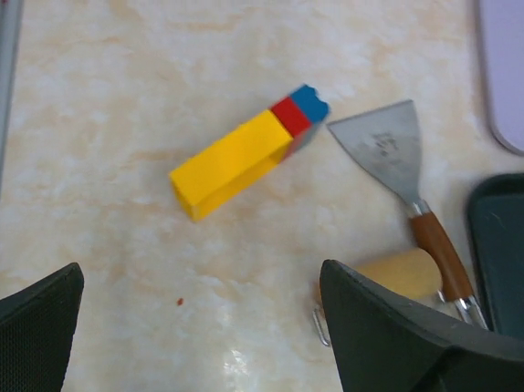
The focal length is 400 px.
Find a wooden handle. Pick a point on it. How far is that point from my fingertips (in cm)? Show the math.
Where the fingertips would meet: at (203, 270), depth ~ 14.9 cm
Wooden handle: at (432, 239), depth ~ 33.6 cm
Forward = object depth - fingertip depth = 33.6 - 14.9 = 18.7 cm
Right of the fingertips ~ 19.6 cm
Down from the fingertips ~ -0.2 cm
Total distance = sqrt(forward**2 + right**2 + down**2) = sqrt(18.7**2 + 19.6**2 + (-0.2)**2) = 27.1 cm
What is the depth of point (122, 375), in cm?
33.3
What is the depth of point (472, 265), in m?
0.352
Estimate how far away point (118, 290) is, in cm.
34.7
